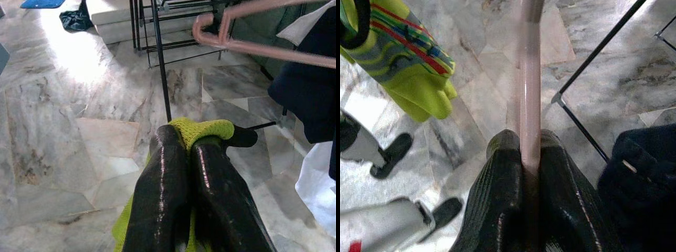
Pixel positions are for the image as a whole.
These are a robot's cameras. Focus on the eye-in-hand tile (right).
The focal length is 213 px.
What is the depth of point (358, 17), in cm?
25.7
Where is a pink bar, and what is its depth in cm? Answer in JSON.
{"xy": [529, 79], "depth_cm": 7.0}
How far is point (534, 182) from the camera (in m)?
0.07
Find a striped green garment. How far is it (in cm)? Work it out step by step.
Pixel: (408, 58)
Opposite edges: (374, 79), (423, 25)
Size in the image = √((423 − 374)² + (79 − 25)²) = 73 px
Real size ≈ 11.0 cm
Depth = focal length × real size ÷ size in the image = 213 × 11.0 ÷ 73 = 32.1 cm
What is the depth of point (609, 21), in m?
0.95
